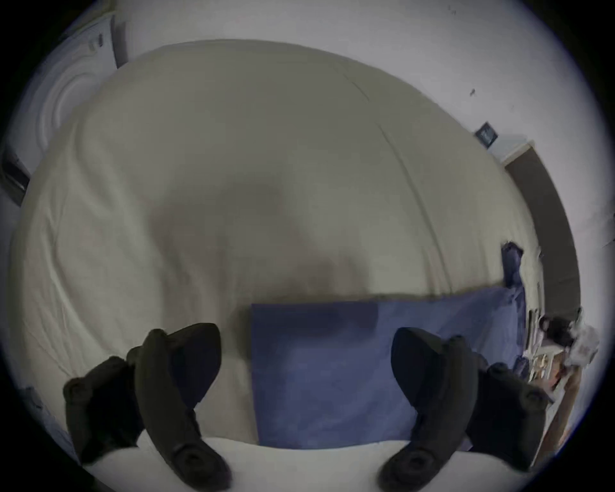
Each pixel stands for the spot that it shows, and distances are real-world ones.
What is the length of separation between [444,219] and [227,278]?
0.246 m

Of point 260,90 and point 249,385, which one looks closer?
point 249,385

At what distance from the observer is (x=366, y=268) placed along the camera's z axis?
13.8 cm

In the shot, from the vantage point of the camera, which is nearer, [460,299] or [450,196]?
[460,299]

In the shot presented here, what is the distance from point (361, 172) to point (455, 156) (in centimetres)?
33.0

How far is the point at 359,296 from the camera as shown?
0.130 metres

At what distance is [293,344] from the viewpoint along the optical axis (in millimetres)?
113

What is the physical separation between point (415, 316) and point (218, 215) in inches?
7.32

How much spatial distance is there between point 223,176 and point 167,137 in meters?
0.094

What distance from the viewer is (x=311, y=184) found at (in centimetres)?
14.8

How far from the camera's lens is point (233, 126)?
149 millimetres

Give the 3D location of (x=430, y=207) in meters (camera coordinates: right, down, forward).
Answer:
(0.149, -0.048, 0.186)

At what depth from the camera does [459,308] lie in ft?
0.501

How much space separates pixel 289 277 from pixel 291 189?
7.0 centimetres

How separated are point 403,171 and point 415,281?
133 mm

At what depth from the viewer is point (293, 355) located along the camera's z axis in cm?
11.1

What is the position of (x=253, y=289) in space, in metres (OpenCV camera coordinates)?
(-0.036, 0.028, 0.113)

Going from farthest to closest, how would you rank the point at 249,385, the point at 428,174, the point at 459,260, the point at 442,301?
the point at 428,174, the point at 459,260, the point at 442,301, the point at 249,385

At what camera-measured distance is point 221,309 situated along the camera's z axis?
104mm

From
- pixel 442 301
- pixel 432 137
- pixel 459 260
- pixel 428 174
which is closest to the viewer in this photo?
pixel 442 301

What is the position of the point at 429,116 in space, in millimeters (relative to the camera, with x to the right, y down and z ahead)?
(334, -361, 340)

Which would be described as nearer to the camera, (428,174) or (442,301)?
(442,301)

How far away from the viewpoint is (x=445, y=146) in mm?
285
